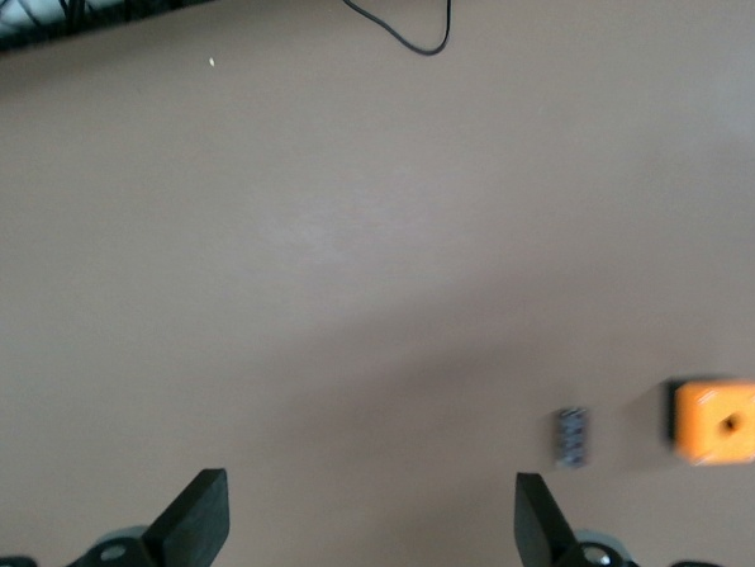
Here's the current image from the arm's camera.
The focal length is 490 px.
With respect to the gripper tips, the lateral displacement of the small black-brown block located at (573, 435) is 20.0 centimetres right.
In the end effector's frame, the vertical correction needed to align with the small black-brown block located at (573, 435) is 13.0 centimetres down.
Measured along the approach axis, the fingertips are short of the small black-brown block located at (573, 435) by 37.2 centimetres.
